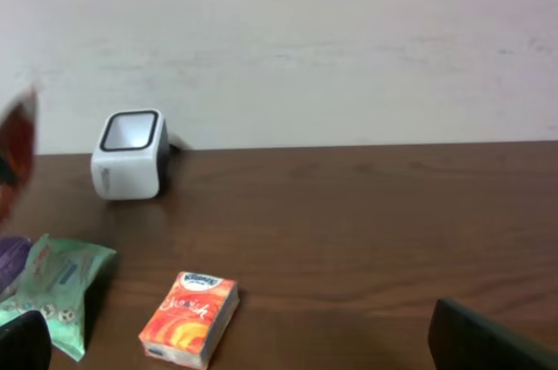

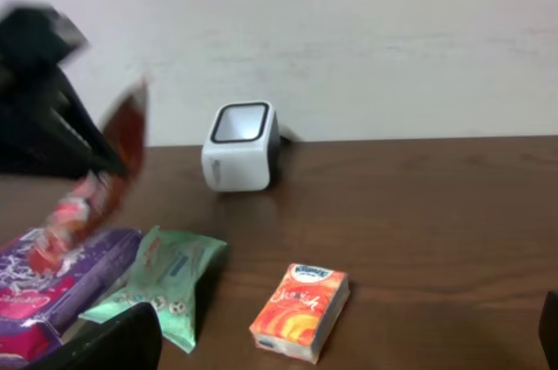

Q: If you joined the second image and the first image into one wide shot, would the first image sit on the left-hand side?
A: no
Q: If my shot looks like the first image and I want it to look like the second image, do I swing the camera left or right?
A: left
